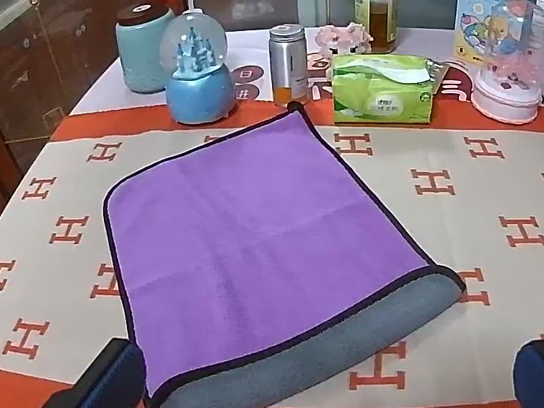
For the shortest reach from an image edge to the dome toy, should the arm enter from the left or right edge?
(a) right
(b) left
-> a
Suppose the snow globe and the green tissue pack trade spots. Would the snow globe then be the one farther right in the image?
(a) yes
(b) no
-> a
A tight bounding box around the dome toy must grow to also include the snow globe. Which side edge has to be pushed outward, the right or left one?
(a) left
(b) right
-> a
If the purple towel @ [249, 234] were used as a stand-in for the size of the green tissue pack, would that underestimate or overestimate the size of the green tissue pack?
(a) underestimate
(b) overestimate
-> b
